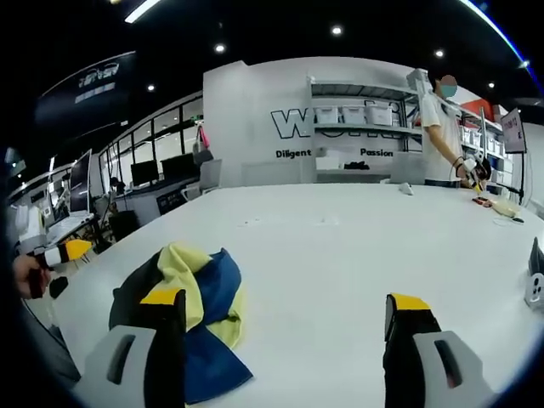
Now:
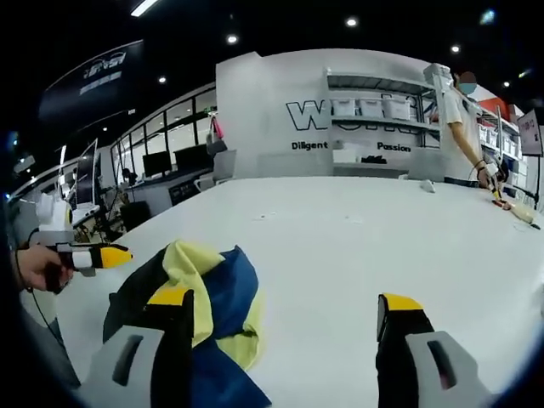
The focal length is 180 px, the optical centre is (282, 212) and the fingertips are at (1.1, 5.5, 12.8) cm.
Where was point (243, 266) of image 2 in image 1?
[228, 265]
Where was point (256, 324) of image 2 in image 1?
[239, 310]
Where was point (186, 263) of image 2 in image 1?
[179, 262]
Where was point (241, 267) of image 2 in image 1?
[226, 265]
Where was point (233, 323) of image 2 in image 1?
[220, 310]
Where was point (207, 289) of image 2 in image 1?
[198, 283]
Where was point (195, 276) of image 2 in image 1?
[187, 273]
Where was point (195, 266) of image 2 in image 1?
[188, 265]
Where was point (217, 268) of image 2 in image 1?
[206, 267]
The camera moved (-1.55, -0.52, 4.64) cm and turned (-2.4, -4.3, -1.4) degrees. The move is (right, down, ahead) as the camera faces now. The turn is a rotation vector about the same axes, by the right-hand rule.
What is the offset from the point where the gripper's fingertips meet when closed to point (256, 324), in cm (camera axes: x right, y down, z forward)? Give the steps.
In image 1: (239, 310)
Lens distortion: too large to triangulate
Estimated depth ≈ 17.9 cm
Right of the camera ≈ -3.1 cm
Down from the camera ≈ 13.1 cm
From the fingertips = (right, down, depth) - fingertips = (-3.1, 13.1, 17.9) - (1.1, 5.5, 12.8) = (-4.2, 7.6, 5.1) cm
Between the fingers? no
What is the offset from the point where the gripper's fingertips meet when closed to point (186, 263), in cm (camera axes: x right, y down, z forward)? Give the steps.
In image 1: (179, 262)
Lens distortion: too large to triangulate
Estimated depth ≈ 22.8 cm
Right of the camera ≈ -14.0 cm
Down from the camera ≈ 7.4 cm
From the fingertips = (right, down, depth) - fingertips = (-14.0, 7.4, 22.8) - (1.1, 5.5, 12.8) = (-15.1, 1.9, 10.0) cm
Between the fingers? no
